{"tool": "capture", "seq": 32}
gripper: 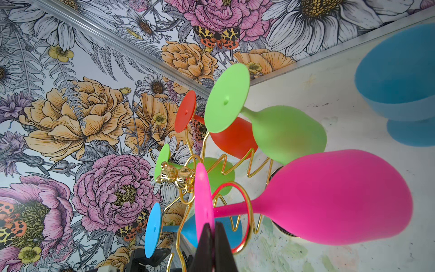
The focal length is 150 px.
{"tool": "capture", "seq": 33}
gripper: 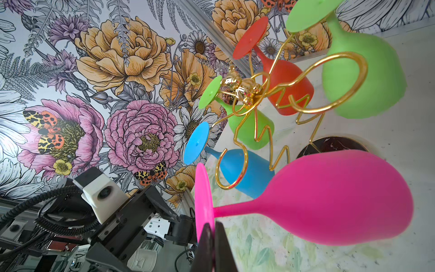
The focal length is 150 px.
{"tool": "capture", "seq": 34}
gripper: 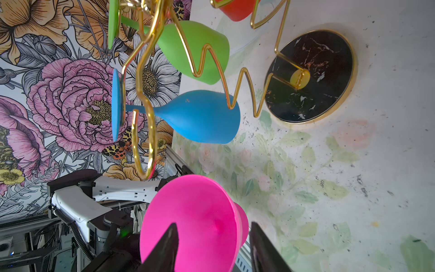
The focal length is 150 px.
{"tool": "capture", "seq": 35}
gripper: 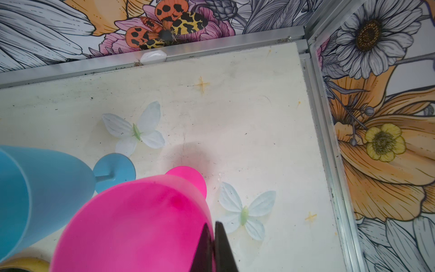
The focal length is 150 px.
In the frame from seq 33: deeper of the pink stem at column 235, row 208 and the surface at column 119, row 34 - the surface at column 119, row 34
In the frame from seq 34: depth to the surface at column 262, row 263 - 67 millimeters
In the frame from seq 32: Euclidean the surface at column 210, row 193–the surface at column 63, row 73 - 800 millimeters
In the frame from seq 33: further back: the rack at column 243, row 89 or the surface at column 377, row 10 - the surface at column 377, row 10
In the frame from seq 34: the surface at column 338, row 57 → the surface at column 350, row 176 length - 180 millimeters
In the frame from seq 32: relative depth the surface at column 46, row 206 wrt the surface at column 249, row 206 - 451 millimeters
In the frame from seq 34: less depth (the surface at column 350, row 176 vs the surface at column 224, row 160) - the surface at column 350, row 176
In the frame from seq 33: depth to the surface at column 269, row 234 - 405 millimeters
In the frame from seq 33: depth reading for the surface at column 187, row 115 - 797 millimeters
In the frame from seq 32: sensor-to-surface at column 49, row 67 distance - 561 millimeters
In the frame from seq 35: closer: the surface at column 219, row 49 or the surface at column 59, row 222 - the surface at column 59, row 222
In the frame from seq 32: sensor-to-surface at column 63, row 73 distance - 582 millimeters
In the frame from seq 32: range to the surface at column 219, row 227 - 86 millimeters
